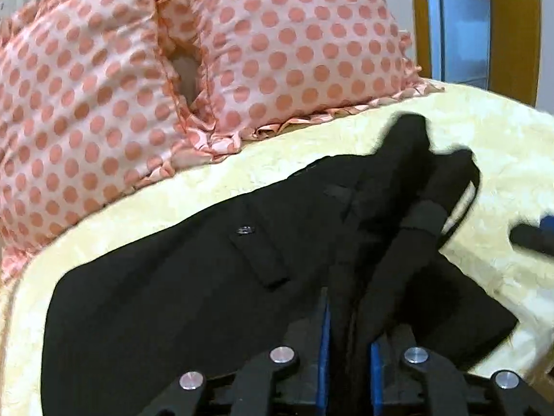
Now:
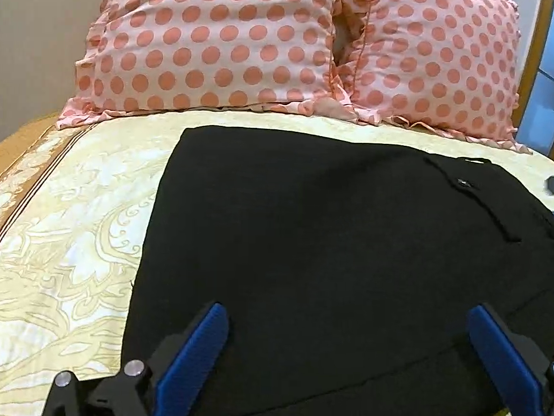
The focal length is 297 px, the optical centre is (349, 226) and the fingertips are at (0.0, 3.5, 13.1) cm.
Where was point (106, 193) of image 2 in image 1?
[37, 351]
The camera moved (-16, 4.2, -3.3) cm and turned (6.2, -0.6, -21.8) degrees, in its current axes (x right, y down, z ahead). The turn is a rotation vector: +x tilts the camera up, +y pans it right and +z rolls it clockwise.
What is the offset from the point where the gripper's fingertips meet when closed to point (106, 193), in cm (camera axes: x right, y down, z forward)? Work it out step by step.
In image 1: (37, 351)
Lens distortion: too large to triangulate
Depth by eye ≈ 17.8 cm
Right of the camera ≈ -19.6 cm
Down from the camera ≈ -2.6 cm
Offset = (right, down, depth) - fingertips = (-19.6, -2.6, 17.8) - (0.0, 3.5, 13.1) = (-19.6, -6.1, 4.7) cm
Is that point where the fingertips would close? no
